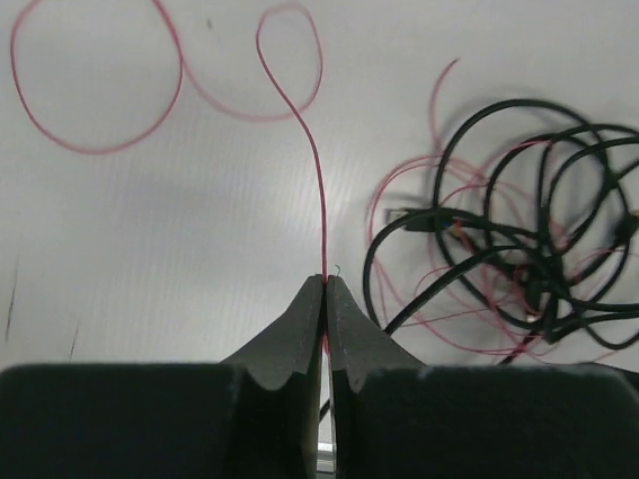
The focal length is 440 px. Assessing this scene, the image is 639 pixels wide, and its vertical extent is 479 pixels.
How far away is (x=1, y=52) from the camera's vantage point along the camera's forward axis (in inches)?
10.34

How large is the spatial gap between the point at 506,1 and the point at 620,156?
14.7 cm

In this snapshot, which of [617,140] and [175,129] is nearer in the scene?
[175,129]

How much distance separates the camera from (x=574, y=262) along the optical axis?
34.0 centimetres

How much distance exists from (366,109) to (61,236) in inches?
8.46

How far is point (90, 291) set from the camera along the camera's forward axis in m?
0.29

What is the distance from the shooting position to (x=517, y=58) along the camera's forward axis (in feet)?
1.01

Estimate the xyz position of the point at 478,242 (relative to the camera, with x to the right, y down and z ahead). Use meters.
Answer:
(0.117, 0.002, 0.321)

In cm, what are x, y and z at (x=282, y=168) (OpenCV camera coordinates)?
(-2.5, -4.7, 29.6)

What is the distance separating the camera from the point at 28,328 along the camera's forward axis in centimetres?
28.9

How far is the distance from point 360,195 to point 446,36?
0.409 feet

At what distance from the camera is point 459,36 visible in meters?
0.30

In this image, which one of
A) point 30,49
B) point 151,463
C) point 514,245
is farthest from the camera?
point 514,245

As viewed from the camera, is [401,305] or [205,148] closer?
[205,148]

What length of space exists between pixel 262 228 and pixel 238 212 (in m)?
0.02

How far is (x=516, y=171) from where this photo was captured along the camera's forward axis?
32.1 cm

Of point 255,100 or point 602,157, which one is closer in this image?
point 255,100

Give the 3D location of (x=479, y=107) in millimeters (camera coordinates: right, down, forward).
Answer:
(114, -94, 310)

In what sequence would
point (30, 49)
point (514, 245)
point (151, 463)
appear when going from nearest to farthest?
point (151, 463)
point (30, 49)
point (514, 245)

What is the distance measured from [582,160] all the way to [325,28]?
8.45 inches

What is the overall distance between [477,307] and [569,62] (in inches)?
7.59

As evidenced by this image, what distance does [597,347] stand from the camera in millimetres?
356

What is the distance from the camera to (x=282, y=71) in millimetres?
287
